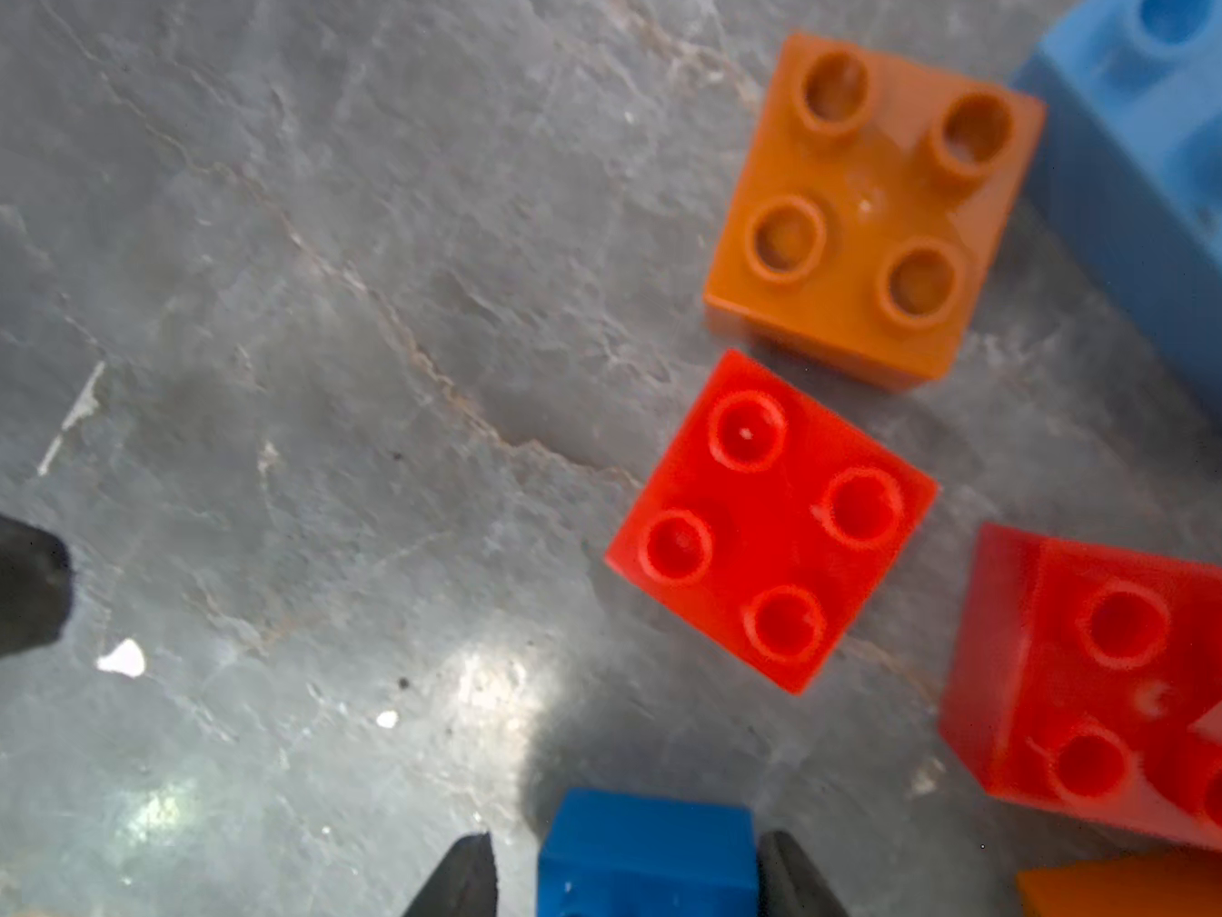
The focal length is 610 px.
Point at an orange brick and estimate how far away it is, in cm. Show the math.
Location: (890, 152)
Edges: (743, 171), (994, 253)
Apparent span = √((994 - 743)² + (253 - 171)²) = 264 px
True span ≈ 3.1 cm
Depth = focal length · true span / apparent span = 610 · 3.1 / 264 = 7.2 cm
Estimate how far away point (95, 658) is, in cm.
12.0
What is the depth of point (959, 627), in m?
0.094
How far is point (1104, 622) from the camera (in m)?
0.074
